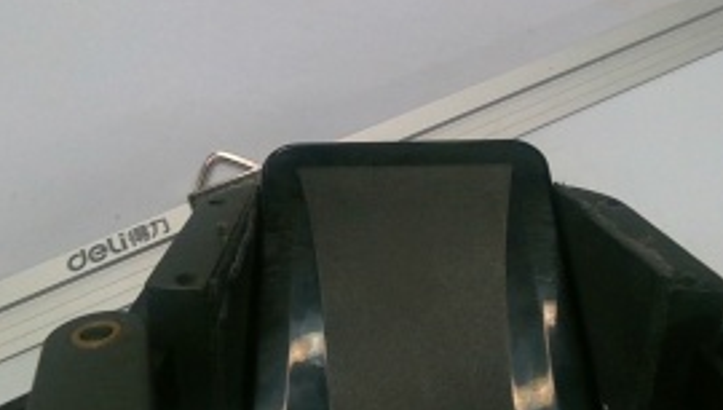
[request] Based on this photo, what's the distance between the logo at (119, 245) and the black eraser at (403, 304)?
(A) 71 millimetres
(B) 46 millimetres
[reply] A
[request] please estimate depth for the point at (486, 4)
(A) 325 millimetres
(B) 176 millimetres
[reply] B
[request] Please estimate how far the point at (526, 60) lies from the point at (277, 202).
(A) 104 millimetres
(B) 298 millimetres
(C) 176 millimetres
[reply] A
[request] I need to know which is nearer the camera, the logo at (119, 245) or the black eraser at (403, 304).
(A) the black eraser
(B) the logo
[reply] A
